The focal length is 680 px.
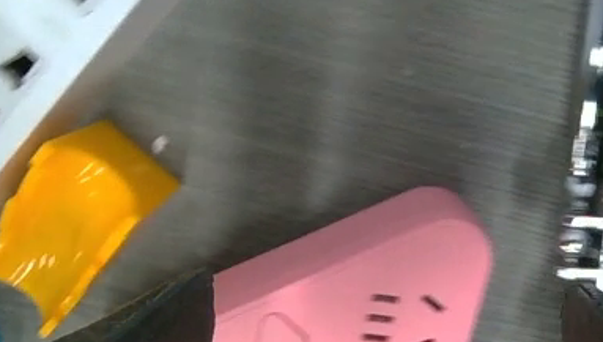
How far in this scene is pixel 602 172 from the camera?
190mm

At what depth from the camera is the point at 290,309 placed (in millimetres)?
191

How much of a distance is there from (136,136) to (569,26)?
0.139 metres

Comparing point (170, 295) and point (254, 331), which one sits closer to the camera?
point (170, 295)

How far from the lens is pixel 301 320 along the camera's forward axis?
192 millimetres

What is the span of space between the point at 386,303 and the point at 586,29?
10.2 cm

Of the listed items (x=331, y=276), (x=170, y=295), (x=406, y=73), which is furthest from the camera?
(x=406, y=73)

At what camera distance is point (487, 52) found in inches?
8.08

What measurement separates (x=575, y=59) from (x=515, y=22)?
0.071ft

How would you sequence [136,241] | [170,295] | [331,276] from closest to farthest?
[170,295], [331,276], [136,241]

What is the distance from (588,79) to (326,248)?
0.092 m

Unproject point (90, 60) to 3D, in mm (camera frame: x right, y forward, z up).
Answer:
(-55, 193, 29)

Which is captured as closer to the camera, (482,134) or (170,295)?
(170,295)

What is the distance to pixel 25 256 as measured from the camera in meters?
0.223

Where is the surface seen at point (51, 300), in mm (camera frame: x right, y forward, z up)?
(-79, 229, -42)

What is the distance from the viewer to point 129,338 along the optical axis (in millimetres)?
110

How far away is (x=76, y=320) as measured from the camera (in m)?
0.247

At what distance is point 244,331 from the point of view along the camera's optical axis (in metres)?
0.192

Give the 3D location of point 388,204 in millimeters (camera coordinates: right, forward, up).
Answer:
(27, 206, -10)

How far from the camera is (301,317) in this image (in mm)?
192

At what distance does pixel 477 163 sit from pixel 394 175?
2.7cm

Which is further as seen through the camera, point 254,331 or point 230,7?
point 230,7
